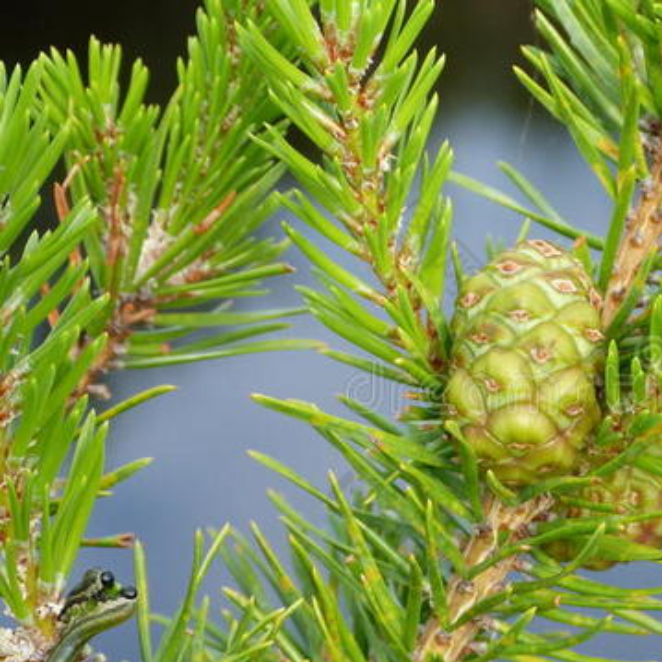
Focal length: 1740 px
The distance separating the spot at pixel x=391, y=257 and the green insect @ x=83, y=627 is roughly 7.2 cm.
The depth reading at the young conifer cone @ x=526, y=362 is 26.2 cm.
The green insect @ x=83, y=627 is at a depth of 25.0 cm.
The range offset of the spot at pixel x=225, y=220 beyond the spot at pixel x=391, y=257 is 7.8 cm.
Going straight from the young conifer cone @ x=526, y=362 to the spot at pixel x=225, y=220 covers 11.1 cm.
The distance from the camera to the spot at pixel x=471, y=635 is 30.1 cm.
